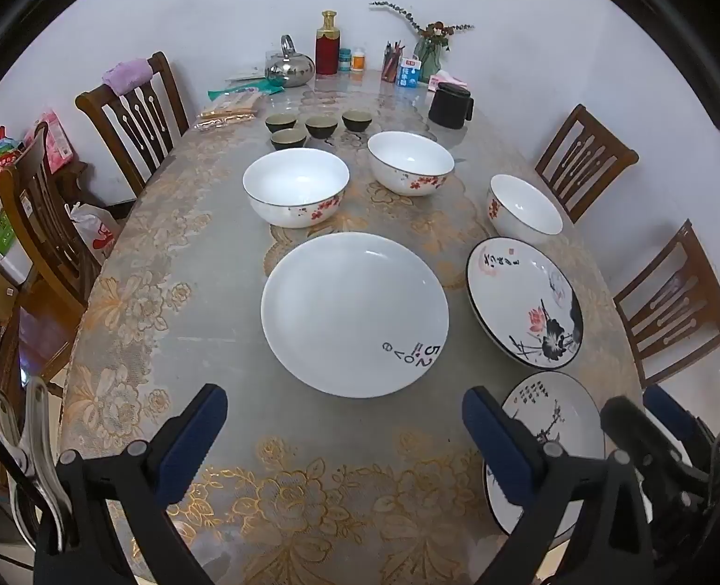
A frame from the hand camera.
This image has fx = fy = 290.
So how far away from us is the spot at pixel column 482, row 121 in this picture? Report lengths in cm.
Answer:
That's 69.0 centimeters.
So how far away from us is the spot at pixel column 464, row 294 in this picture? Report lengths in cm.
Answer:
That's 32.0 centimeters.
So how far away from us is the spot at pixel column 407, row 336 in this picture? Report lengths in cm.
Answer:
That's 27.7 centimeters.
So how far away from us is the spot at pixel column 521, row 121 in this picture? Report lengths in cm.
Answer:
That's 101.7 centimeters.
So how far away from us is the spot at pixel column 392, row 398 in this picture? Report lengths in cm.
Answer:
That's 24.6 centimeters.
So how far away from us is the spot at pixel column 263, row 440 in this picture? Report lengths in cm.
Answer:
That's 21.1 centimeters.
what depth is the spot at pixel column 176, row 196 at
Report lengths in cm.
Answer:
The spot at pixel column 176, row 196 sits about 36.4 centimeters away.
